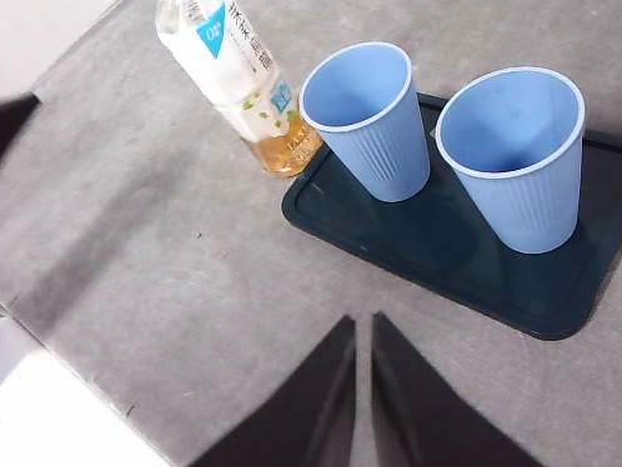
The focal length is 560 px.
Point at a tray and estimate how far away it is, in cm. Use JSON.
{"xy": [430, 237], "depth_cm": 42.5}
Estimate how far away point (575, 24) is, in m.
0.497
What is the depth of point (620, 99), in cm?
43.5
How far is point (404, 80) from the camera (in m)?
0.402
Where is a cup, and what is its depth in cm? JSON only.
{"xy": [510, 130], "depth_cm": 37.5}
